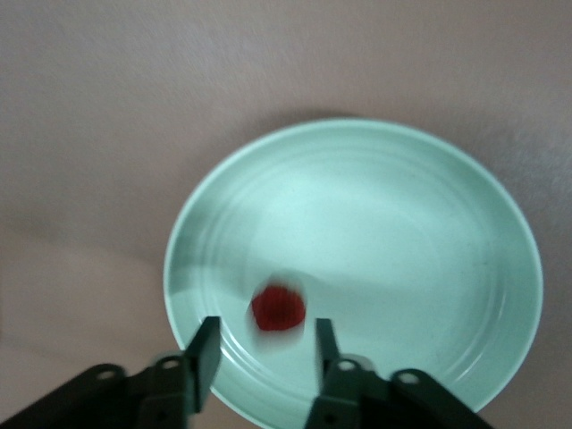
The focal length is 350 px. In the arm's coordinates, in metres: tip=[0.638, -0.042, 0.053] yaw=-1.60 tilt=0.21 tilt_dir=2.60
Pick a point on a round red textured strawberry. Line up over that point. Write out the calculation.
Round red textured strawberry: at (279, 308)
Where the gripper would land: (278, 303)
Error right in the image ≈ 0.000 m
Error up in the image ≈ -0.003 m
Image right, in the arm's axes = (cos(yaw), sin(yaw)) = (cos(-1.60), sin(-1.60)) = (-0.029, -1.000)
Image up, in the arm's axes = (-sin(yaw), cos(yaw)) = (1.000, -0.029)
Move = error right × image right + error up × image up = 0.000 × (-0.029, -1.000) + (-0.003) × (1.000, -0.029) = (-0.003, 0.000) m
Goal = tip + move = (0.638, -0.042) + (-0.003, 0.000) = (0.635, -0.042) m
Distance to move = √((-0.003)² + 0.000²) = 0.003 m
Lined up before the move (within 0.02 m)? 0.003 < 0.02, so yes
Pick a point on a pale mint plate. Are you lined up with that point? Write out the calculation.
Pale mint plate: at (407, 248)
Where the gripper would land: (278, 303)
Error right in the image ≈ 0.072 m
Error up in the image ≈ 0.035 m
Image right, in the arm's axes = (cos(yaw), sin(yaw)) = (cos(-1.60), sin(-1.60)) = (-0.029, -1.000)
Image up, in the arm's axes = (-sin(yaw), cos(yaw)) = (1.000, -0.029)
Move = error right × image right + error up × image up = 0.072 × (-0.029, -1.000) + 0.035 × (1.000, -0.029) = (0.033, -0.073) m
Goal = tip + move = (0.638, -0.042) + (0.033, -0.073) = (0.671, -0.115) m
Distance to move = √(0.033² + (-0.073)²) = 0.080 m
Lined up (within 0.02 m)? 0.080 ≥ 0.02, so no
